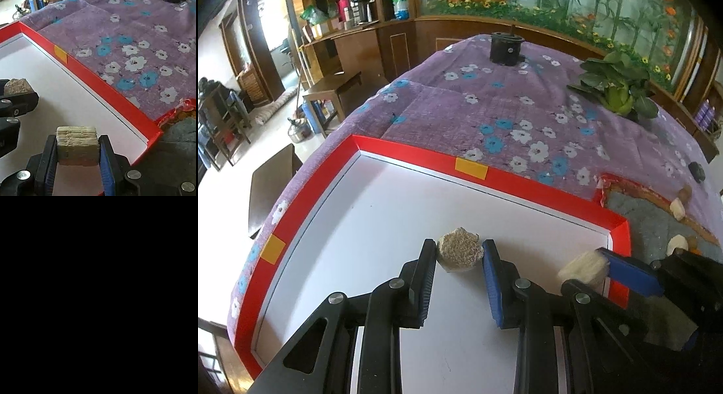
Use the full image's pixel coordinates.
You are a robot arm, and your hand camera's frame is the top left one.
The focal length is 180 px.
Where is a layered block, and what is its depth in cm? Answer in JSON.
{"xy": [77, 146], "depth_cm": 11.0}
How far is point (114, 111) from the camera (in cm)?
16.1
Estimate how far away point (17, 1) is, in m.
2.381
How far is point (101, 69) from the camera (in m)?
0.209
